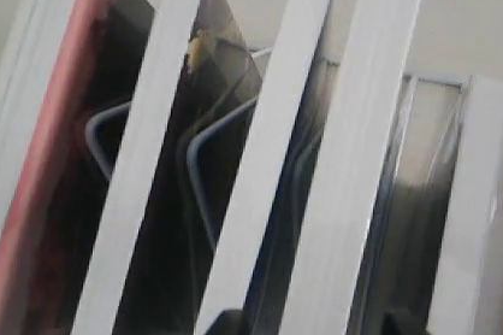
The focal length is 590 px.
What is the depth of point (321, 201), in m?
0.164
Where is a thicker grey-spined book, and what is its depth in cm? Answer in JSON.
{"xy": [351, 171], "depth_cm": 16.4}
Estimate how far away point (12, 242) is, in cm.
18.9
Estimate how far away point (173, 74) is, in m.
0.195
